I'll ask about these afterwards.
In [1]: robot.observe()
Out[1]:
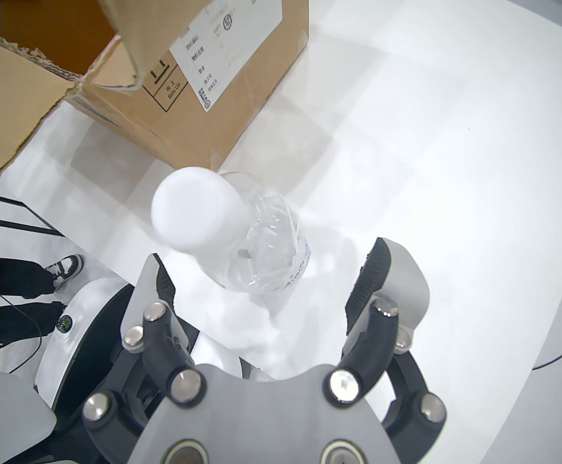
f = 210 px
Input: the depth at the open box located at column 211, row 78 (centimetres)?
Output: About 18.6 cm
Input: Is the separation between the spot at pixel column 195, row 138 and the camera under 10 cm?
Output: Nope
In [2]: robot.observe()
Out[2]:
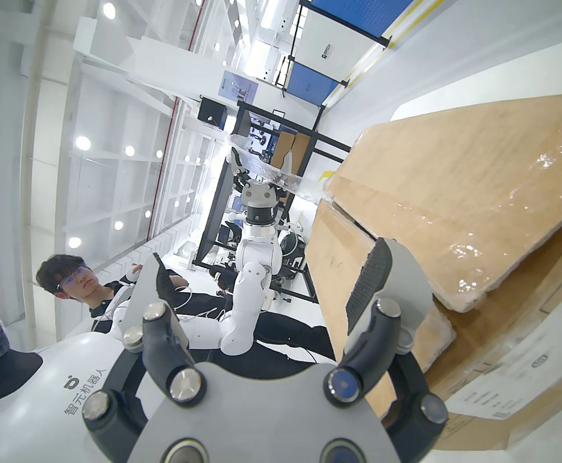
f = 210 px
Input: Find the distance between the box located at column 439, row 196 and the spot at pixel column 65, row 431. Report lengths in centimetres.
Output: About 50.8 cm
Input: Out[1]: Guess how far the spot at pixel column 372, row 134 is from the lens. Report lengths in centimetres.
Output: About 25.4 cm
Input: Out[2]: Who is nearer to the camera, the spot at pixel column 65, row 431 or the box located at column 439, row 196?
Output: The box located at column 439, row 196
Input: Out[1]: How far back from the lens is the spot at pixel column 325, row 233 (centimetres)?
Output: About 24.6 cm
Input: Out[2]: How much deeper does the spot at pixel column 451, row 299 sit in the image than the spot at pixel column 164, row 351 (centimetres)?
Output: About 4.8 cm
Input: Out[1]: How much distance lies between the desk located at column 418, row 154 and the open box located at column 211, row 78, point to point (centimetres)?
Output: About 23.6 cm
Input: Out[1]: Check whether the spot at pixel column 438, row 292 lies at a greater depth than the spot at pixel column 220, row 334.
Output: Nope
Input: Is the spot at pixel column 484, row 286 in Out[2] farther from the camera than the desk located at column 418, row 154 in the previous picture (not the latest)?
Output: Nope
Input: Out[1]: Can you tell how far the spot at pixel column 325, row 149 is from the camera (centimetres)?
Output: About 26.3 cm
